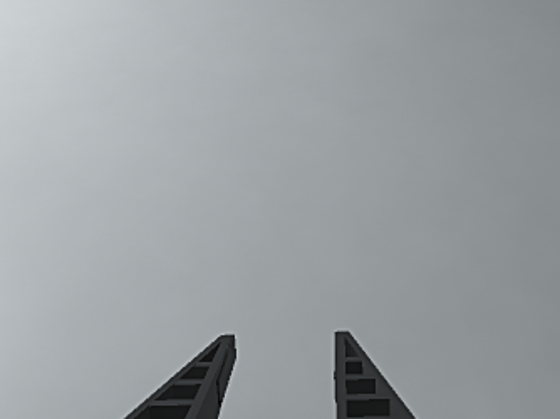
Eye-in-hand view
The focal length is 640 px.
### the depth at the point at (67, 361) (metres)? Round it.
Approximately 0.33 metres

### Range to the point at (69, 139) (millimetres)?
Approximately 442 millimetres

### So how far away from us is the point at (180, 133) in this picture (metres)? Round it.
Approximately 0.44 metres

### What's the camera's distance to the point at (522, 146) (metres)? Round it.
Approximately 0.41 metres

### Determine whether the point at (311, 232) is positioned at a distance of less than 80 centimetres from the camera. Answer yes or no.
Yes

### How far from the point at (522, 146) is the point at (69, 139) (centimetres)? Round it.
Approximately 30 centimetres

